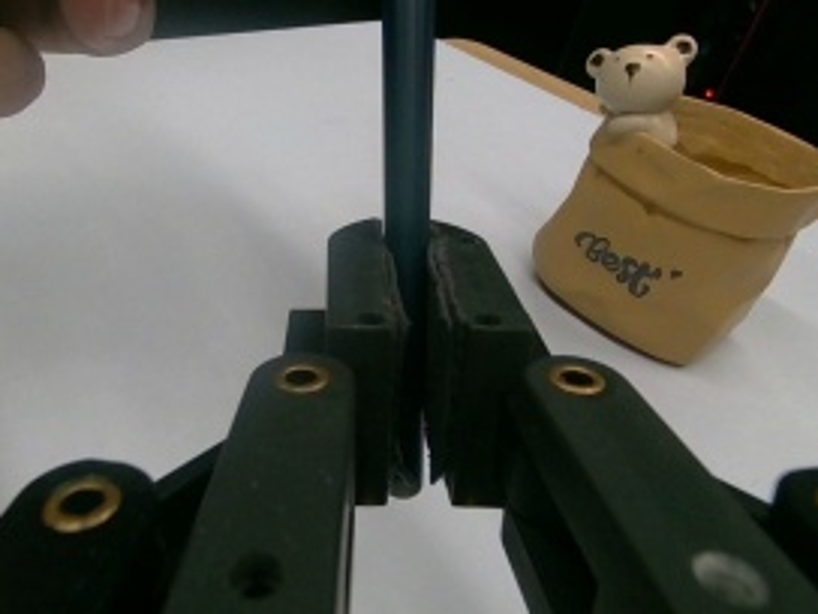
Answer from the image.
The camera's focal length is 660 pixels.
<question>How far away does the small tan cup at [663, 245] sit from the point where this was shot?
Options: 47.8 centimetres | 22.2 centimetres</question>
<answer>22.2 centimetres</answer>
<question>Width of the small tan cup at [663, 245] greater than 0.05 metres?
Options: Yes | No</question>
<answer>Yes</answer>
